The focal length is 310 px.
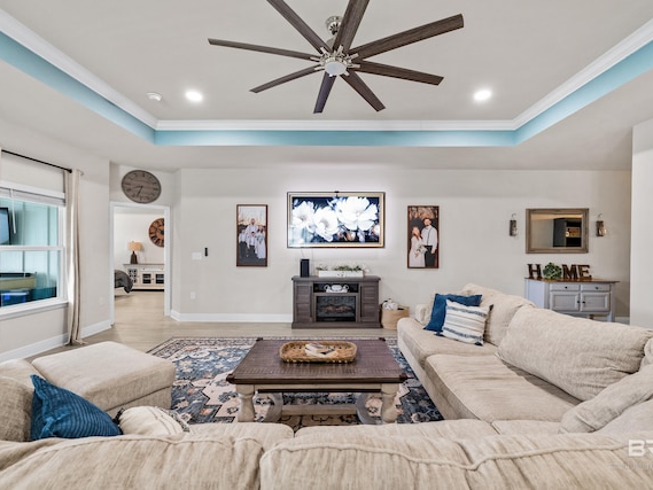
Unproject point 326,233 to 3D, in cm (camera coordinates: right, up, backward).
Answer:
(1, 19, -512)

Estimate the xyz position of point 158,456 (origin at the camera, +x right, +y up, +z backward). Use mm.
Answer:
(-318, -403, -598)

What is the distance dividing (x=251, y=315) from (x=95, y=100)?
11.3 feet

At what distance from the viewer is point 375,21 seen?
223 cm

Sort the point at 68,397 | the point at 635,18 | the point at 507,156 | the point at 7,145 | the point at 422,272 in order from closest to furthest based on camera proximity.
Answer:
the point at 68,397 < the point at 635,18 < the point at 7,145 < the point at 507,156 < the point at 422,272

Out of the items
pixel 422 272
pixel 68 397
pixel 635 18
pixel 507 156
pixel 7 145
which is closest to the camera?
pixel 68 397

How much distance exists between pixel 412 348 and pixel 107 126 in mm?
3981

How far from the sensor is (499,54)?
99.4 inches

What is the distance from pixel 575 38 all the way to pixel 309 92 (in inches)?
89.7

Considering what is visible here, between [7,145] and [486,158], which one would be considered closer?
[7,145]

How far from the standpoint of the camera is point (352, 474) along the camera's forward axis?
0.54 meters

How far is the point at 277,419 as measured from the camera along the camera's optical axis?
217 centimetres

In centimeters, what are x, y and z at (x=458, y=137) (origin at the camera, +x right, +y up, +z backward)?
(172, 139, -391)

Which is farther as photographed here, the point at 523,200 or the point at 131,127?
the point at 523,200

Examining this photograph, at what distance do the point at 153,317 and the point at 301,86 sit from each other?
15.3 feet

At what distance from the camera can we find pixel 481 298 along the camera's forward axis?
114 inches

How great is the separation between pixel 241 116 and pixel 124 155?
201 cm

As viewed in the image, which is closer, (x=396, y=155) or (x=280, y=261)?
(x=396, y=155)

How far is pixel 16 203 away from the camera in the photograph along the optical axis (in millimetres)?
3739

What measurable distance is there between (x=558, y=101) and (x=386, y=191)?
2.50 metres

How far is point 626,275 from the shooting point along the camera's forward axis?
16.2ft

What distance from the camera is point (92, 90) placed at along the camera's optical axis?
3.11m

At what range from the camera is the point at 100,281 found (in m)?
4.75
